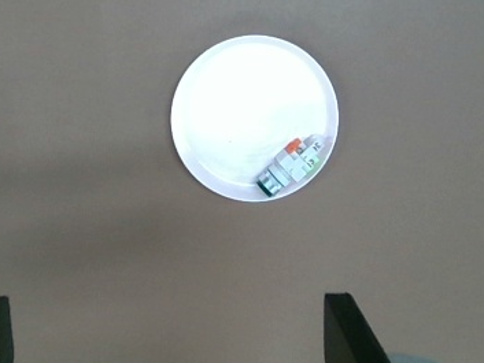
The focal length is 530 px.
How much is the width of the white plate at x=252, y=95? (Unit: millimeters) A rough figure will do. Approximately 184 mm.
